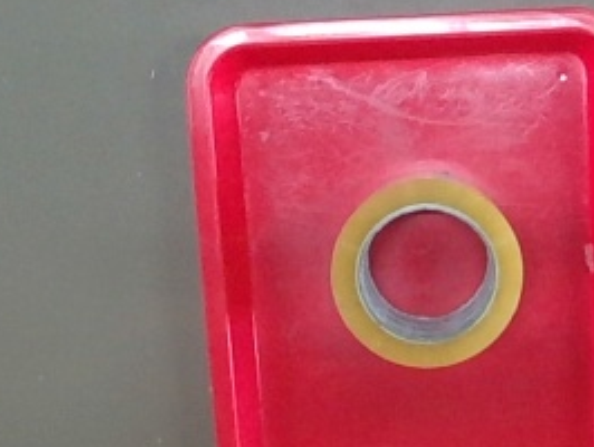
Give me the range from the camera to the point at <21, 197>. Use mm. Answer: 584 mm
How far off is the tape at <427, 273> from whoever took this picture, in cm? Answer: 54.6 cm
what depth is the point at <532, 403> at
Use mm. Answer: 547 mm
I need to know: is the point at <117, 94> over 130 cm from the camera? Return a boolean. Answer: false
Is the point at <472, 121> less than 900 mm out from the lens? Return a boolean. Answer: true
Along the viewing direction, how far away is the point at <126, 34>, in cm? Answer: 55.7 cm
